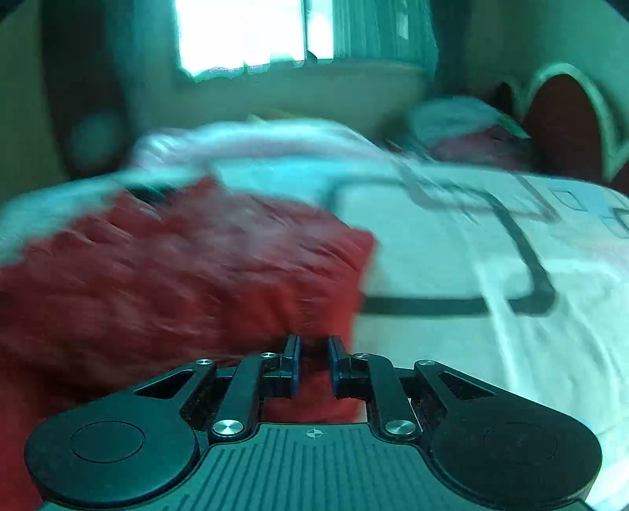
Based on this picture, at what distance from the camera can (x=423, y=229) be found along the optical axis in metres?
0.291

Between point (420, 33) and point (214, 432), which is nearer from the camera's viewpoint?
point (214, 432)

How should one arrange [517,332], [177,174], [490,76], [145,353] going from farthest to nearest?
[490,76]
[177,174]
[517,332]
[145,353]

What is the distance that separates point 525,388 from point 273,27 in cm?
169.2

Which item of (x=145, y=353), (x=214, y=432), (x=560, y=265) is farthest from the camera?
(x=560, y=265)

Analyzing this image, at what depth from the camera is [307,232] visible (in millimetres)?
211

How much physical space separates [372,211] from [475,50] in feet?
4.628

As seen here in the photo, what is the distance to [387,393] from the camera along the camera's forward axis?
6.9 centimetres

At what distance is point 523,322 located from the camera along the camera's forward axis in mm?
192

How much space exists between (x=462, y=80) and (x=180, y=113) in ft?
4.825

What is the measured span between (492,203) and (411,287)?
8.52 inches

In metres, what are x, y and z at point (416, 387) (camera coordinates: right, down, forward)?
(0.030, 0.035, 0.080)

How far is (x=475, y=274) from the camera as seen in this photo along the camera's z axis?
0.777 ft

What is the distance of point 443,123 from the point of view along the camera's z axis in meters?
0.972

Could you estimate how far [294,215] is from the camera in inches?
10.52

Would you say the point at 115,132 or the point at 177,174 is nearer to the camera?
the point at 177,174

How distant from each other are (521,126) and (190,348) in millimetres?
1407

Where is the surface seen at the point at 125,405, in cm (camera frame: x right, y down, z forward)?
(-4.7, 3.3, 5.6)

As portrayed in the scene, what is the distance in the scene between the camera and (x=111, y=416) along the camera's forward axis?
0.050 m

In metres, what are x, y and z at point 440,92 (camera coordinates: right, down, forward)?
(0.602, -0.871, 1.146)

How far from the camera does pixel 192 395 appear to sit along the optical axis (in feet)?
0.219

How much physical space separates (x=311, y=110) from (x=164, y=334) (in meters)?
1.461
